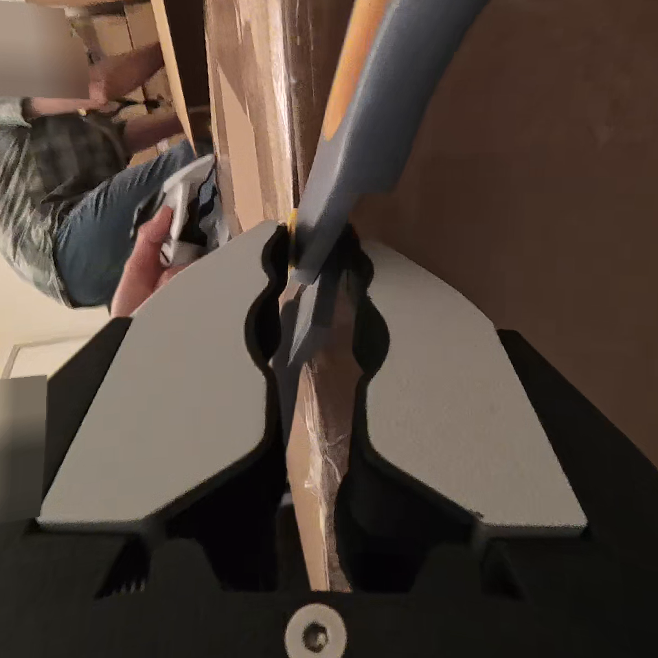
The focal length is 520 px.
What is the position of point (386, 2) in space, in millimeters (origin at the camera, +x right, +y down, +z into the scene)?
(8, -47, 69)

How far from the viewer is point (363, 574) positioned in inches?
7.47

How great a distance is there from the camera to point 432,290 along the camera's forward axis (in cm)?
10.3

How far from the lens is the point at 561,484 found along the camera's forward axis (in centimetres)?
7.0

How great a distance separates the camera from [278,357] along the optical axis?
16.6 cm

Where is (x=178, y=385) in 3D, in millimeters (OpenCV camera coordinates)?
(-23, 8, 81)

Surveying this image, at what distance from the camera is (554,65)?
0.137 m

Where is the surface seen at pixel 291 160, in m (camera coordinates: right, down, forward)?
(-0.010, -0.044, 0.130)

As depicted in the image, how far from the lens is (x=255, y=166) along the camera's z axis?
0.609 feet

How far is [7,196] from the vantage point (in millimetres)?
1195

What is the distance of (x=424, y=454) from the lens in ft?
0.239

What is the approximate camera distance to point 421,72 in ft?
0.244
